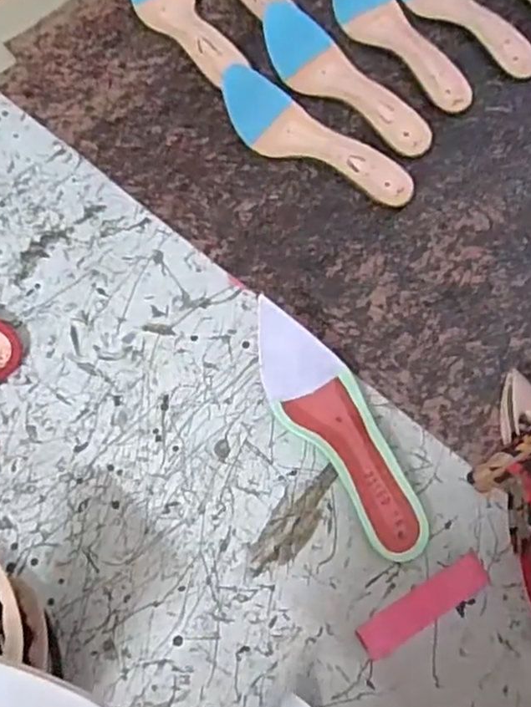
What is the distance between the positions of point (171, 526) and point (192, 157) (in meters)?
0.393

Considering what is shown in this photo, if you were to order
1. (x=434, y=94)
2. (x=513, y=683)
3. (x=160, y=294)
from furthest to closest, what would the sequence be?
(x=434, y=94), (x=160, y=294), (x=513, y=683)

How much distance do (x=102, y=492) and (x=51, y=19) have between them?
585mm

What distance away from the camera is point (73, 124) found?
740 mm

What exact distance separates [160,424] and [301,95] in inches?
15.97

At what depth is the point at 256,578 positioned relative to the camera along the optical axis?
0.534 m

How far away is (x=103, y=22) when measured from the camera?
811mm

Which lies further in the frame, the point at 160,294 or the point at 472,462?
the point at 160,294

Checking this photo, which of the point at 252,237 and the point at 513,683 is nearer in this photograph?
the point at 513,683

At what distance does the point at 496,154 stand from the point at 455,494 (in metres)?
0.385

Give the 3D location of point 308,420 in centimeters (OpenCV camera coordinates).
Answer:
(3.8, 5.9, 57.7)

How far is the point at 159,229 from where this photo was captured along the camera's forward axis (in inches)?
26.88

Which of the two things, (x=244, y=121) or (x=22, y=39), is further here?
(x=22, y=39)

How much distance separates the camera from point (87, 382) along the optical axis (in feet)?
2.012

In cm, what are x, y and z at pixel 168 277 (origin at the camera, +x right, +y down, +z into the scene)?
(-9.5, -7.5, 65.9)

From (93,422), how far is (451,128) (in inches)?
19.46

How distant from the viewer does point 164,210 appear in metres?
0.694

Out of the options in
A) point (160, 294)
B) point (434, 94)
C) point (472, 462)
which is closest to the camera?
point (472, 462)

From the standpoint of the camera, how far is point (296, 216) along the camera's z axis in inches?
27.03

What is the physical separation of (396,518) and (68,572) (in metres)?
0.272

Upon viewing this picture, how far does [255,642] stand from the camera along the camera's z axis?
51.3cm

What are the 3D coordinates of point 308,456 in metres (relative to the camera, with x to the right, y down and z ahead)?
(0.038, 0.091, 0.576)

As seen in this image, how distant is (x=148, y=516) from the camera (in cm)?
55.8
